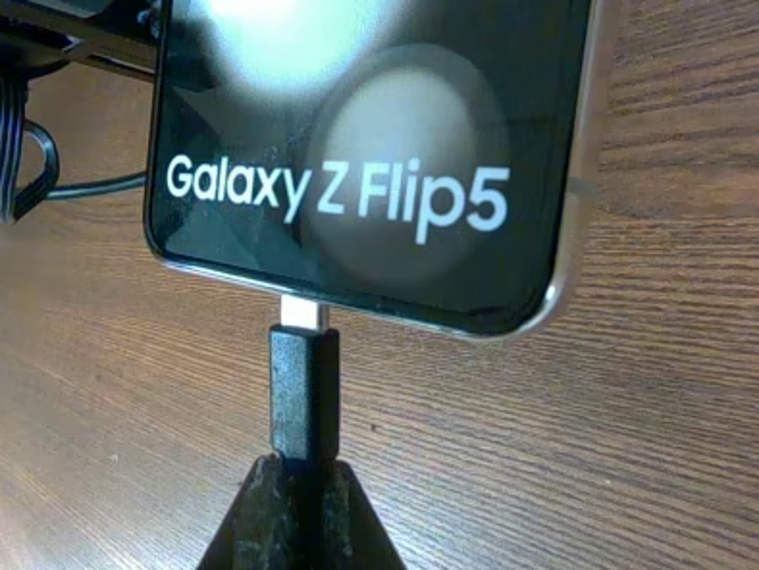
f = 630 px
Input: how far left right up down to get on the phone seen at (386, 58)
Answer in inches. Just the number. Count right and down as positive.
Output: 0.4, -2.4
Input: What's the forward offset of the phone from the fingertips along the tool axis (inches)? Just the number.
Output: 0.5
